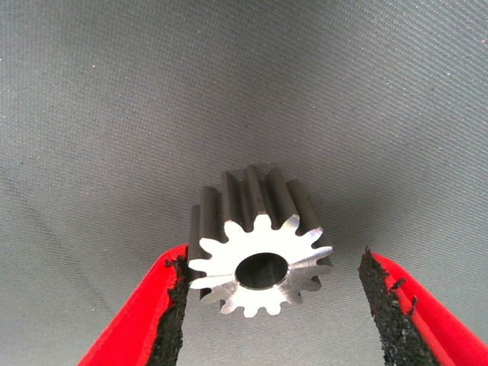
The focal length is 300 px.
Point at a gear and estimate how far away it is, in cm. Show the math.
Position in the image: (256, 247)
Endpoints: (190, 235), (331, 249)
Size in pixels = √((331 - 190)² + (249 - 235)²) = 142 px
True size ≈ 4.0 cm
Depth = focal length × true size / size in pixels = 300 × 4.0 / 142 = 8.5 cm
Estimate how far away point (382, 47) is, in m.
0.081
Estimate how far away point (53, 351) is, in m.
0.136
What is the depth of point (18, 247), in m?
0.102
